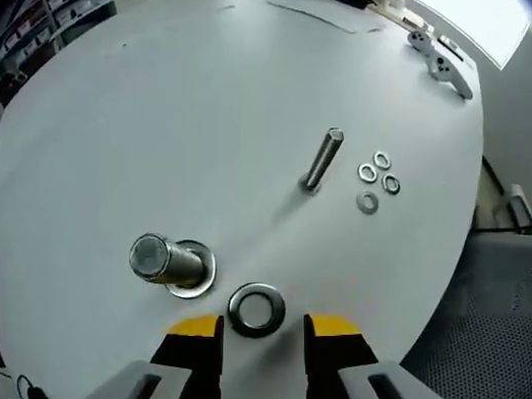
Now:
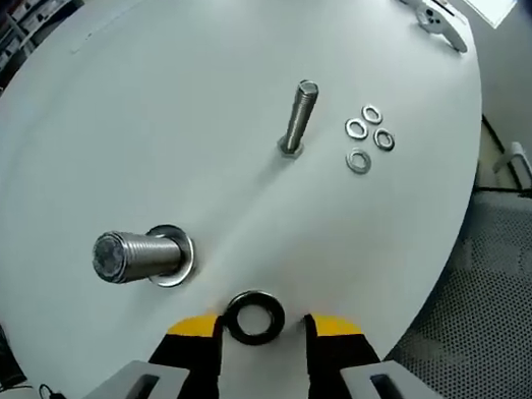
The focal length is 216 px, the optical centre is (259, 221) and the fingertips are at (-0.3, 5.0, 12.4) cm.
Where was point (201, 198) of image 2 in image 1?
[225, 222]
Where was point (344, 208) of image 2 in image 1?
[353, 242]
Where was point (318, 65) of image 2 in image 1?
[338, 110]
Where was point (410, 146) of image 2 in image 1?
[414, 190]
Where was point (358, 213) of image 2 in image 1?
[365, 248]
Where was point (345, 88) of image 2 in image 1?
[360, 133]
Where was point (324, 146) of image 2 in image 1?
[339, 186]
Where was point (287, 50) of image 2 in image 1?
[311, 94]
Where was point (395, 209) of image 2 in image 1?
[397, 246]
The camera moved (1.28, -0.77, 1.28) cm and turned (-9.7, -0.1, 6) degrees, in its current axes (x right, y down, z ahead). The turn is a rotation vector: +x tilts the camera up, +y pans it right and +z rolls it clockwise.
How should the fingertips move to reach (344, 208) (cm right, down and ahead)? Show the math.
In image 1: (353, 242)
Lens distortion: too large to triangulate
Depth ≈ 13.3 cm
Right of the camera ≈ 5.5 cm
Down from the camera ≈ -0.9 cm
Offset = (right, down, depth) - fingertips = (5.5, -0.9, 13.3) - (-0.3, 5.0, 12.4) = (5.8, -5.9, 0.9) cm
Between the fingers? no
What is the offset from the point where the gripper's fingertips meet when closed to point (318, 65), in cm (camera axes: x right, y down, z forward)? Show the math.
In image 1: (338, 110)
Lens distortion: too large to triangulate
Depth ≈ 14.9 cm
Right of the camera ≈ 5.3 cm
Down from the camera ≈ -13.8 cm
Offset = (right, down, depth) - fingertips = (5.3, -13.8, 14.9) - (-0.3, 5.0, 12.4) = (5.6, -18.8, 2.5) cm
Between the fingers? no
